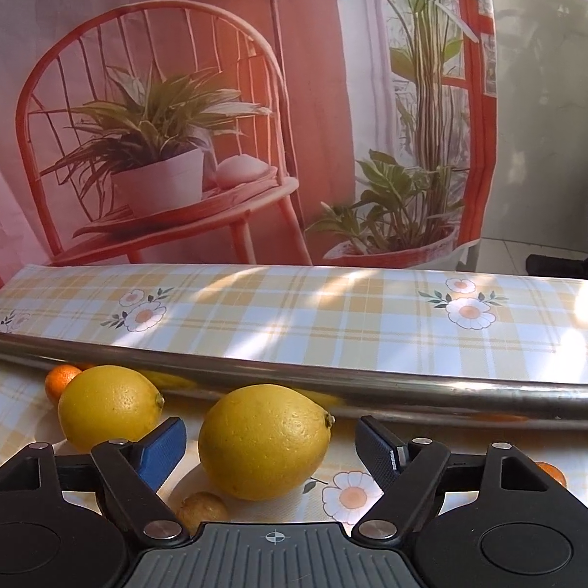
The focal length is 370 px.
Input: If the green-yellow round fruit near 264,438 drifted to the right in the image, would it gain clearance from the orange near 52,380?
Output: yes
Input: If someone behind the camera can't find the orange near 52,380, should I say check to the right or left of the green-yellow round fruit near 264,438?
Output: left
